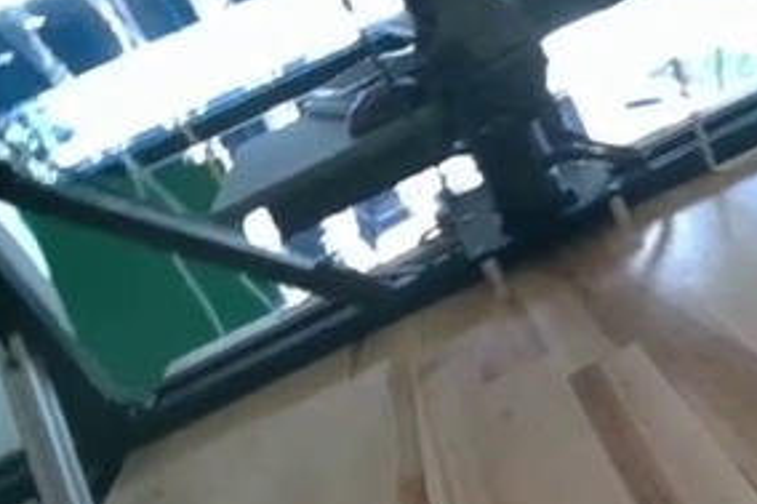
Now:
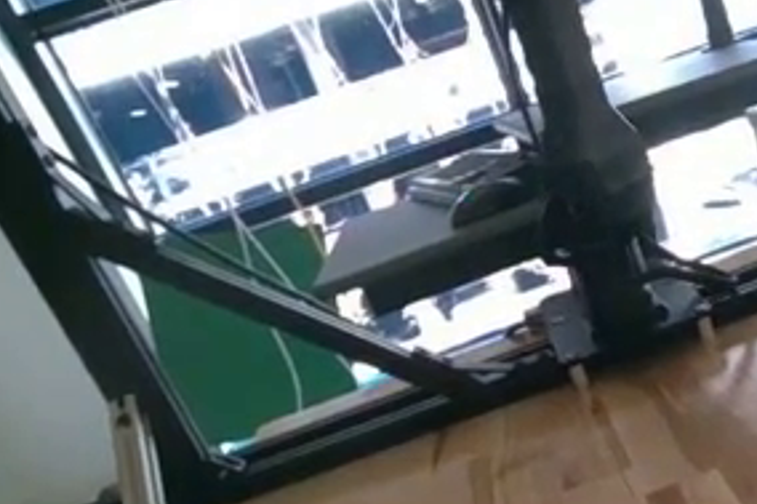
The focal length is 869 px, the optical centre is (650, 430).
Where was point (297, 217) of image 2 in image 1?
[195, 153]
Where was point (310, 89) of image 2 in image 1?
[190, 14]
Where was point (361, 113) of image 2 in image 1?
[250, 35]
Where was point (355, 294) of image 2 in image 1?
[261, 218]
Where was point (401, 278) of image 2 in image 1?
[305, 195]
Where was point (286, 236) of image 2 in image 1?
[183, 170]
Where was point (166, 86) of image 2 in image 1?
[32, 27]
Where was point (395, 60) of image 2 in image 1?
out of view
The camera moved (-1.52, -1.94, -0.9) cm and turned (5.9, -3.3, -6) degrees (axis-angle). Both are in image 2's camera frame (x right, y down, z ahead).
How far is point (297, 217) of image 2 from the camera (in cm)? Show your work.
In image 1: (195, 153)
Lens distortion: small
Without the rotation = (195, 153) rotated by (-5.9, 3.3, 6) degrees = (294, 214)
Disparity in x = 294 - 297 = -3 px, too small to triangulate
Depth ≈ 347.4 cm
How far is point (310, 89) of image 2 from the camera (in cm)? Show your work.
In image 1: (190, 14)
Lens distortion: small
Without the rotation = (190, 14) rotated by (-5.9, 3.3, 6) degrees = (308, 89)
Disparity in x = 308 - 310 = -2 px, too small to triangulate
Depth ≈ 339.0 cm
